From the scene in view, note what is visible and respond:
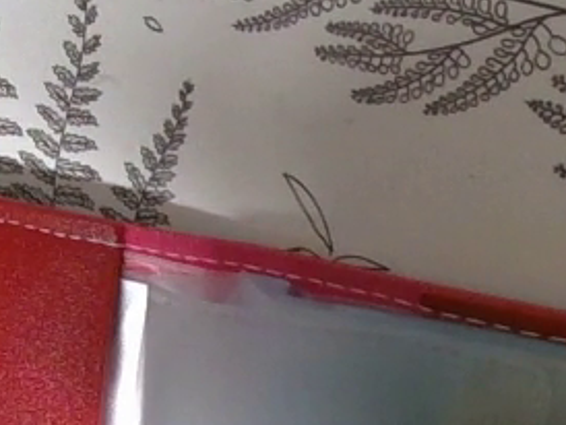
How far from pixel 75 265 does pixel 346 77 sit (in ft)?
0.16

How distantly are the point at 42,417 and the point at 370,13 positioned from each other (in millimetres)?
79

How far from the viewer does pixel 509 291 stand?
0.319 feet

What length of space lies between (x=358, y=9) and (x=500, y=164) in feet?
0.08

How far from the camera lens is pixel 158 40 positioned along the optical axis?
0.11 metres

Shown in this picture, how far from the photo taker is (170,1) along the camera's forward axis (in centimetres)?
11.0

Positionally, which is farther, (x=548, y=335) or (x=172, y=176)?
(x=172, y=176)

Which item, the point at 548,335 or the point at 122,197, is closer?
the point at 548,335

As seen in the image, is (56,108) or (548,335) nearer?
(548,335)

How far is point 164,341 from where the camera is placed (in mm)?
113

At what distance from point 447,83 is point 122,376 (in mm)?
62

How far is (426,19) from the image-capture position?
96 millimetres

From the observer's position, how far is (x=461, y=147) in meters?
0.10

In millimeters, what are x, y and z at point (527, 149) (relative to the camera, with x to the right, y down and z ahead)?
(28, -7, 93)

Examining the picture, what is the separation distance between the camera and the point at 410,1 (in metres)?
0.10

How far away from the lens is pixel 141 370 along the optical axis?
115 millimetres

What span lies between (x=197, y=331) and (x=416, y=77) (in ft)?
0.14

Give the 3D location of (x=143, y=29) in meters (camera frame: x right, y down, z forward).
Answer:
(-0.020, -0.026, 0.113)

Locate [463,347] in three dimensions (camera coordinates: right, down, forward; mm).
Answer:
(21, 16, 96)

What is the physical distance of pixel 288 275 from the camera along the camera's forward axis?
0.11 metres

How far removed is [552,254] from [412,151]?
20 mm
